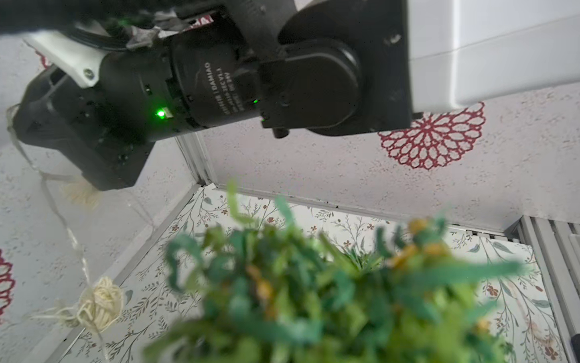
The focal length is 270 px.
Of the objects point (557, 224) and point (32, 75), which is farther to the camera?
point (557, 224)

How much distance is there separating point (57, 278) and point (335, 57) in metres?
0.538

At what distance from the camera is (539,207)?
18.29 inches

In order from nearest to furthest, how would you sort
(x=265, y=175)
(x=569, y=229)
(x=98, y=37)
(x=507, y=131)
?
(x=98, y=37)
(x=507, y=131)
(x=569, y=229)
(x=265, y=175)

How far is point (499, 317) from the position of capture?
14.68 inches

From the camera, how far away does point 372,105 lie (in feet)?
0.390

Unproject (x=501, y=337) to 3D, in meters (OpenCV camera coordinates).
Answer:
(0.301, 0.207, 0.353)

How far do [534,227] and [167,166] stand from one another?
0.741 meters

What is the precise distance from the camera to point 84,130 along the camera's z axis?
162mm

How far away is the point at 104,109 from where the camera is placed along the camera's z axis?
172mm

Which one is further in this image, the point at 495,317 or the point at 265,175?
the point at 265,175

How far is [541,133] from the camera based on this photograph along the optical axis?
15.82 inches

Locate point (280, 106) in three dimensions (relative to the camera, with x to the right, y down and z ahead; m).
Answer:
(-0.005, -0.036, 0.140)

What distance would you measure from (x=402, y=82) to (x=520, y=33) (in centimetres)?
3.8

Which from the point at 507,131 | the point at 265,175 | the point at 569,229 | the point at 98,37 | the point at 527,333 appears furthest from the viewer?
the point at 265,175

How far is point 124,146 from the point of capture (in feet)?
0.590

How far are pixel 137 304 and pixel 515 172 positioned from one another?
69.2 centimetres

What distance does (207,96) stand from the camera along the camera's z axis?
0.155 m

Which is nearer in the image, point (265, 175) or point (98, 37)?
point (98, 37)

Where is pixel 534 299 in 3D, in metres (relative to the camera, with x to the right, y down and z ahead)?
(0.377, 0.170, 0.383)

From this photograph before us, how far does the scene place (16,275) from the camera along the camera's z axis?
39.2 centimetres

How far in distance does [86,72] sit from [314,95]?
13.5 cm

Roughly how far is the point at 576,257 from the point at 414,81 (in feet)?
1.808
